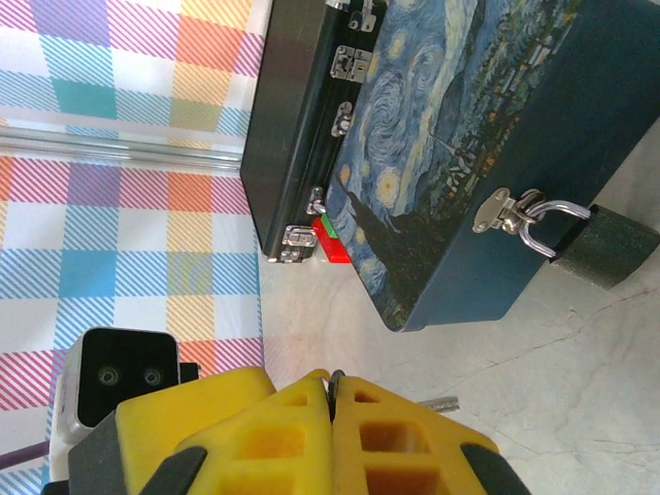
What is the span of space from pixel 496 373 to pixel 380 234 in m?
0.114

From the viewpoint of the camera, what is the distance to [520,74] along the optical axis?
0.478 ft

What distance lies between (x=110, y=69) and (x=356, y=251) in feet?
1.880

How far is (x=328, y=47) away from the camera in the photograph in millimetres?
345

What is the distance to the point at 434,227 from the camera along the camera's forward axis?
0.618ft

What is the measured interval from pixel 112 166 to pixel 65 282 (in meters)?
0.244

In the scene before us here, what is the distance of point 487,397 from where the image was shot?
25.3 cm

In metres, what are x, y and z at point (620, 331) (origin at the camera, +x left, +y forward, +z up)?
(-0.134, 0.183, -0.038)

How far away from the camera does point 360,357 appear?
40.3 centimetres

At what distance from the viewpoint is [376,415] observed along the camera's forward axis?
0.236ft

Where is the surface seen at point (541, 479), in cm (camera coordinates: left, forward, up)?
(-11.7, 21.7, -12.5)

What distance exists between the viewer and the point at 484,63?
0.162 m

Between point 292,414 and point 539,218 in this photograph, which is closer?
point 292,414

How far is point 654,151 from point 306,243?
0.350 meters

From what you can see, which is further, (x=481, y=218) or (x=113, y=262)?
(x=113, y=262)

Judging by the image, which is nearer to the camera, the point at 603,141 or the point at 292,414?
the point at 292,414

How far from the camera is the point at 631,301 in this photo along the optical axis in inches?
7.04

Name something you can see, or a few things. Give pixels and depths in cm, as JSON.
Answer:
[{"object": "small dark-grey padlock", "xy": [606, 248], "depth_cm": 17.0}, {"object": "blue starry-night tin", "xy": [484, 134], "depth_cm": 16.1}]
